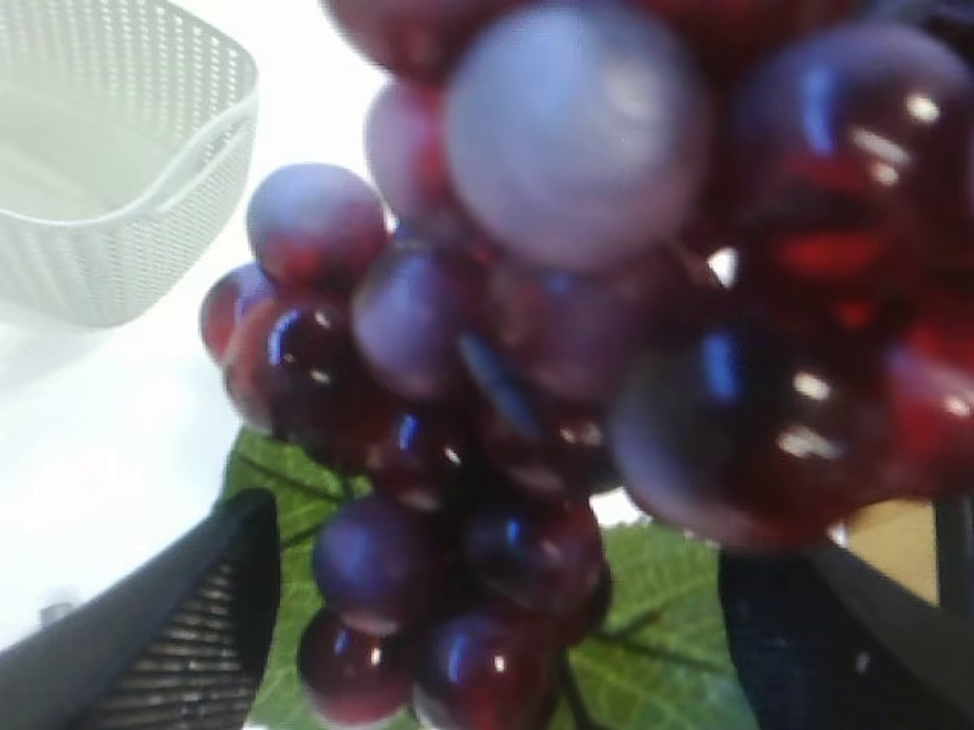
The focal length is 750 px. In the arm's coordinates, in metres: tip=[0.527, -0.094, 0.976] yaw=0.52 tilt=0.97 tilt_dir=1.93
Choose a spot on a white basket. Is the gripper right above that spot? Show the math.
White basket: pixel (130, 98)
Spot straight below the gripper: (502, 537)
Gap right in the image: about -0.165 m
Gap up in the image: about 0.307 m
Image right, in the arm's axes = (cos(yaw), sin(yaw)) = (cos(0.52), sin(0.52)) = (0.868, 0.497)
Image up, in the arm's axes = (-sin(yaw), cos(yaw)) = (-0.497, 0.868)
Move = gap right * image right + gap up * image up = -0.165 * (0.868, 0.497) + 0.307 * (-0.497, 0.868) = (-0.296, 0.184) m
New position = tip + move = (0.527, -0.094) + (-0.296, 0.184) = (0.231, 0.090) m
Distance to move = sqrt((-0.296)^2 + 0.184^2) = 0.349 m
Lined up (within 0.02 m)? 0.349 >= 0.02, so no
